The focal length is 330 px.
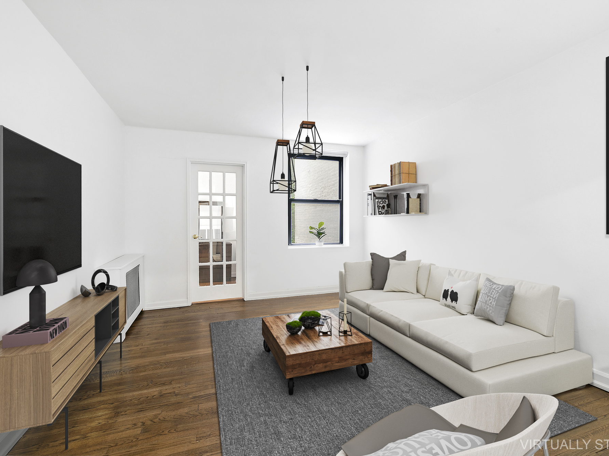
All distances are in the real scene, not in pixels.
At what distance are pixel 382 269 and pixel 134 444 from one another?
293 cm

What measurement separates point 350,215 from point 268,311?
7.49 ft

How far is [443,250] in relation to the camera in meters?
4.02

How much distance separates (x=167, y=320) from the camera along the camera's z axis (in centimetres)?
428

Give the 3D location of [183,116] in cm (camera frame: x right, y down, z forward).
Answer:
(-155, -144, 431)

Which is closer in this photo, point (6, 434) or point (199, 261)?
point (6, 434)

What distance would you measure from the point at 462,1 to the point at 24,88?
9.10 ft

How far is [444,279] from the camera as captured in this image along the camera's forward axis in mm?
3453

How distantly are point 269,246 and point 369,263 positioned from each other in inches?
74.0

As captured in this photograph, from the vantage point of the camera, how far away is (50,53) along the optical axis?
96.7 inches

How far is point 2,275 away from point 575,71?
4.11 metres

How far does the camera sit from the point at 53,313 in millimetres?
2355

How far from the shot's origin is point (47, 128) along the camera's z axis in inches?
94.2

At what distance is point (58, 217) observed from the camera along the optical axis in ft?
8.08

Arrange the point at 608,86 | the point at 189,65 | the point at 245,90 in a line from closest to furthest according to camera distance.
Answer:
the point at 608,86, the point at 189,65, the point at 245,90

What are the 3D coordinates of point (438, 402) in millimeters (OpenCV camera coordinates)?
(912, 1187, 2228)

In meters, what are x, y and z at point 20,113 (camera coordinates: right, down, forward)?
(-1.71, -0.69, 2.05)

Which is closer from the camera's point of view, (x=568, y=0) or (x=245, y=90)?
(x=568, y=0)

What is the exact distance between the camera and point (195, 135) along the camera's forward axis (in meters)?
5.02

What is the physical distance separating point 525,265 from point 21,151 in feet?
12.8

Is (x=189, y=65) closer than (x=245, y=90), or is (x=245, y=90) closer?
(x=189, y=65)

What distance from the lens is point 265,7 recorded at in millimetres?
2151

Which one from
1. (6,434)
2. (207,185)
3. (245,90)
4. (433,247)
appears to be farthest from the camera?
(207,185)
